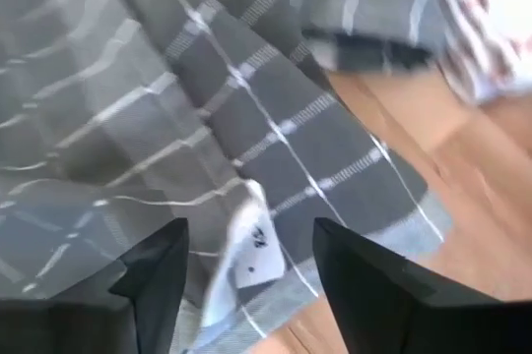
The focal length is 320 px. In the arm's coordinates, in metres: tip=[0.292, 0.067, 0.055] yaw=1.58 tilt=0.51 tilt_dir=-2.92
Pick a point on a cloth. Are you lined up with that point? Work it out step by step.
Cloth: pixel (490, 63)
Spot straight below the gripper: (258, 229)
Error right in the picture ≈ 0.123 m
Error up in the picture ≈ 0.086 m
Picture right, in the arm's axes = (cos(yaw), sin(yaw)) = (cos(1.58), sin(1.58)) = (-0.009, 1.000)
Picture up, in the arm's axes = (-sin(yaw), cos(yaw)) = (-1.000, -0.009)
Move = error right * picture right + error up * picture up = 0.123 * (-0.009, 1.000) + 0.086 * (-1.000, -0.009) = (-0.087, 0.122) m
New position = tip + move = (0.292, 0.067) + (-0.087, 0.122) = (0.205, 0.189) m
Distance to move = sqrt((-0.087)^2 + 0.122^2) = 0.150 m
Lined up (within 0.02 m)? 0.150 >= 0.02, so no
